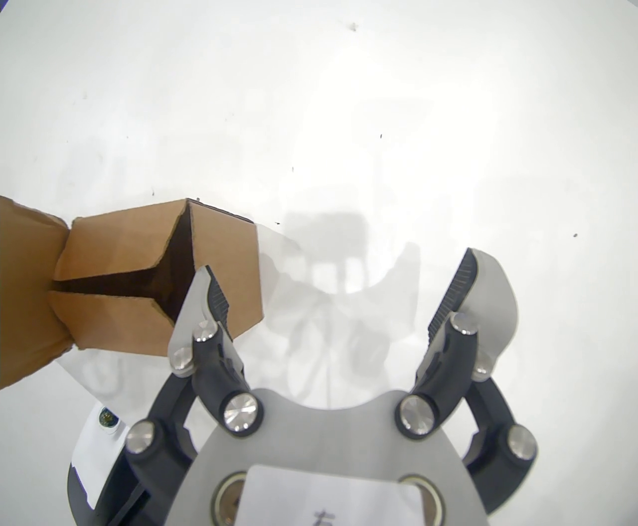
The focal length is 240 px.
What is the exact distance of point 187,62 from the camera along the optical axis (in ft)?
0.69

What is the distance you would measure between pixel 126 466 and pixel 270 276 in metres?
0.74

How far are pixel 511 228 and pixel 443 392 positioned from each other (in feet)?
0.56

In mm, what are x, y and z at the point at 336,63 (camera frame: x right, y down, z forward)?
(10, -162, 198)

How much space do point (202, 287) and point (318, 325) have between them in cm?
11.3

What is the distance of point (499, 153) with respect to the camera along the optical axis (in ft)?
0.59

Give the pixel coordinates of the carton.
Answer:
(150, 278)

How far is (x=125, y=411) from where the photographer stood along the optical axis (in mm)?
199

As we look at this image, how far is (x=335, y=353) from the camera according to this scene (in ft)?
0.61

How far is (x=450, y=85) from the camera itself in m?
0.19

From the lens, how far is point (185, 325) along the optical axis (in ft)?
0.27

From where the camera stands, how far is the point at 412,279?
183 millimetres

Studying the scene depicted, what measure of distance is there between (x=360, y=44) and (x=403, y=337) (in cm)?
24.6

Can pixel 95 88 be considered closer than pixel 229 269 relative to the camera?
No

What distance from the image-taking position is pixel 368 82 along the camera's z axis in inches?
7.64

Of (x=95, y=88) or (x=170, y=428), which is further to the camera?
(x=95, y=88)

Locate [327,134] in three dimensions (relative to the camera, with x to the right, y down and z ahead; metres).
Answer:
(0.003, -0.098, 0.195)

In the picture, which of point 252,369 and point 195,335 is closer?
point 195,335
